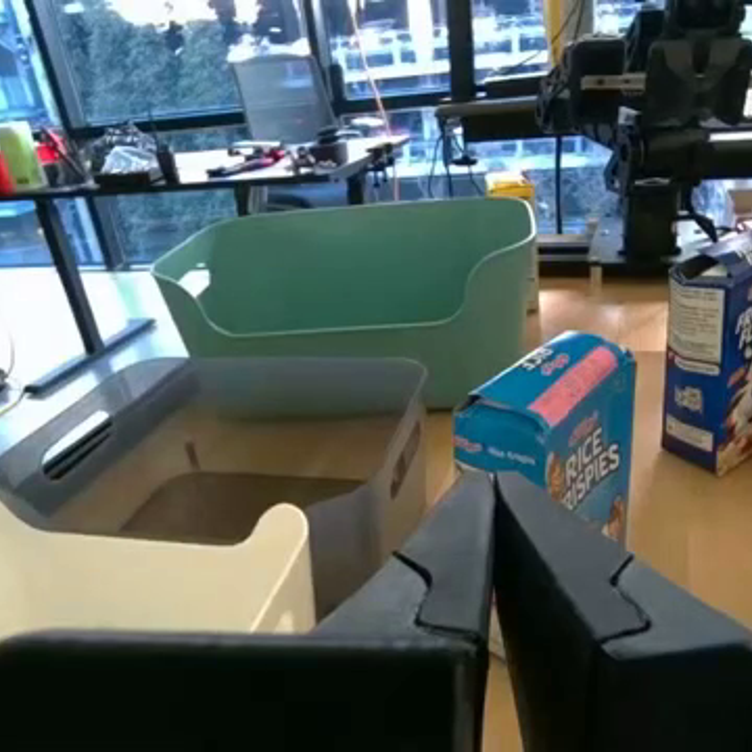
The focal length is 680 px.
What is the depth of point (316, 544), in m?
0.284
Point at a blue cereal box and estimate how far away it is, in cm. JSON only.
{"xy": [740, 283], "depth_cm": 34.5}
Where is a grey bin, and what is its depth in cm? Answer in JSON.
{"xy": [201, 439], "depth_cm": 45.2}
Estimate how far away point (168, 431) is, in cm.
42.8
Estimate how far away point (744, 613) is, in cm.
30.1
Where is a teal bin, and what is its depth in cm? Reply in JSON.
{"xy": [387, 280], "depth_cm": 60.9}
